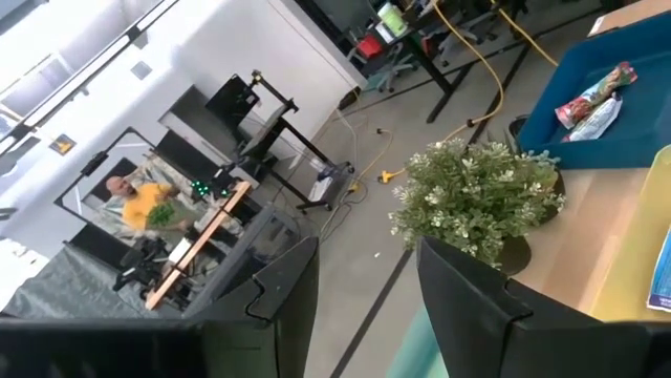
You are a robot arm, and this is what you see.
Q1. From where this photo was taken, how far away is the surface at (13, 171)?
1: 7.1 ft 2: 16.3 ft 3: 24.7 ft 4: 10.8 ft
A1. 4

Q2. How far is the surface at (129, 116) to the surface at (304, 279)?
1: 15.1 ft 2: 10.3 ft
A2. 1

Q3. camera to the surface at (56, 125) distance pls
1: 68.9 ft 2: 20.6 ft 3: 11.2 ft 4: 37.7 ft
A3. 3

Q4. Can you see whether the surface at (304, 279) or the surface at (129, 116) is farther from the camera?
1: the surface at (129, 116) 2: the surface at (304, 279)
A4. 1

